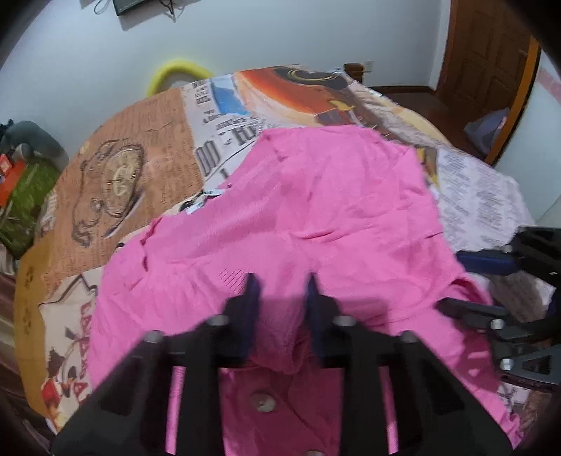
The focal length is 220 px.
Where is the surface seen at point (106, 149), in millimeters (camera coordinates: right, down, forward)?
(-352, -155, 307)

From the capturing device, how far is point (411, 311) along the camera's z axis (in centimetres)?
10.7

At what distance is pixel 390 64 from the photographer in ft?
3.745

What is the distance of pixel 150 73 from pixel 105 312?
3.824 ft

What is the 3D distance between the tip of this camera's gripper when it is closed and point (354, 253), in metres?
0.051

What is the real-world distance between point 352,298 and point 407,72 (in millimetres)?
2019

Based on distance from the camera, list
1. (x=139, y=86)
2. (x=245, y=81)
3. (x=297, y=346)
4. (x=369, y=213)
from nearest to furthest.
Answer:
(x=297, y=346) < (x=369, y=213) < (x=245, y=81) < (x=139, y=86)

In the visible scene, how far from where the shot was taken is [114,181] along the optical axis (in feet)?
0.969

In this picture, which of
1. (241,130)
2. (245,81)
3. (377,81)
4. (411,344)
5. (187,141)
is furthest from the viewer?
(377,81)

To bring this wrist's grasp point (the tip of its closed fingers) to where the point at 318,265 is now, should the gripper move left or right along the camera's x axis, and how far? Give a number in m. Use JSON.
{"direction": "right", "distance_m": 0.023}

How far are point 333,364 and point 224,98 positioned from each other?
0.445 metres

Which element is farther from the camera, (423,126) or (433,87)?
(433,87)

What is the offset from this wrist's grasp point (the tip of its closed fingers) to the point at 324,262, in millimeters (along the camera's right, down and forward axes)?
(28, -12, 3)

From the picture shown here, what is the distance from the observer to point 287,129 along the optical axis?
0.677 feet

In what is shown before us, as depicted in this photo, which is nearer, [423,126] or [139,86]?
[423,126]

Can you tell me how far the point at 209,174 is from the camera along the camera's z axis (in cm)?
24.1

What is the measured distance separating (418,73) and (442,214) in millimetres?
2040

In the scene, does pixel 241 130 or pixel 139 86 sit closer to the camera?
pixel 241 130

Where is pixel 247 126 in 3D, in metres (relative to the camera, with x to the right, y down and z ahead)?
(-0.044, -0.128, 0.254)

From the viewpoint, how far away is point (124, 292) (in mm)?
151

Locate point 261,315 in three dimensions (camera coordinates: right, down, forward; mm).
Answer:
(-11, 48, 109)

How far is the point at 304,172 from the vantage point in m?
0.179

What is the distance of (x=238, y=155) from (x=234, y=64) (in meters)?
1.066

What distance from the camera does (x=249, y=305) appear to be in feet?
0.292

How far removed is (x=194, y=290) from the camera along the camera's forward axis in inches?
5.30

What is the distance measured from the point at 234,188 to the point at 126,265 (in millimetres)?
135

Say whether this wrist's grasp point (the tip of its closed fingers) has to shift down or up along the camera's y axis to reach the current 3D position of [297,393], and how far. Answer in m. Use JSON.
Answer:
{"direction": "down", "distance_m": 0.055}
